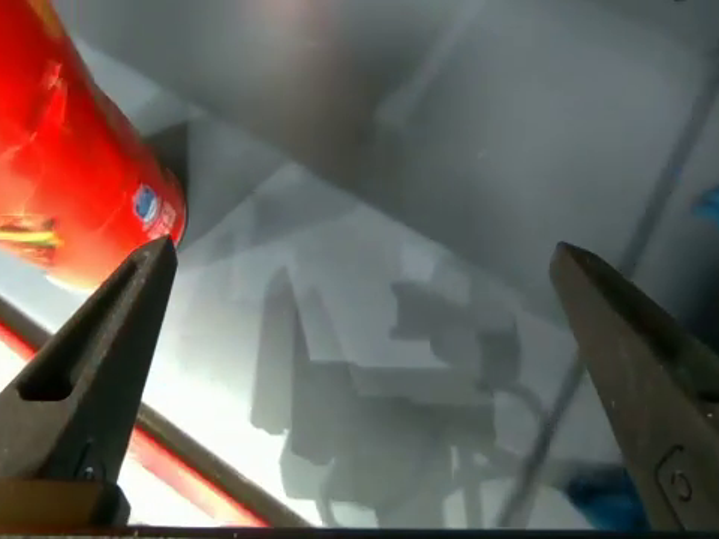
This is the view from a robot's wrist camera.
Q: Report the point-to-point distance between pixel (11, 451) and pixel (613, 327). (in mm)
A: 102 millimeters
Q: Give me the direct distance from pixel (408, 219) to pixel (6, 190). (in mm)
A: 160 millimeters
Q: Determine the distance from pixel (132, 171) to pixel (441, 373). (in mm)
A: 143 millimeters
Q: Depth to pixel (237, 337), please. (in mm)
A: 208 millimeters
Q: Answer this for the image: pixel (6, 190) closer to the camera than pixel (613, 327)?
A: no
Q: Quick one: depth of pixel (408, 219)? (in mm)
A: 233 millimeters
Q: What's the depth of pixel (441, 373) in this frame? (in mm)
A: 208 millimeters
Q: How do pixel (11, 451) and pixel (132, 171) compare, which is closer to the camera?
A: pixel (11, 451)
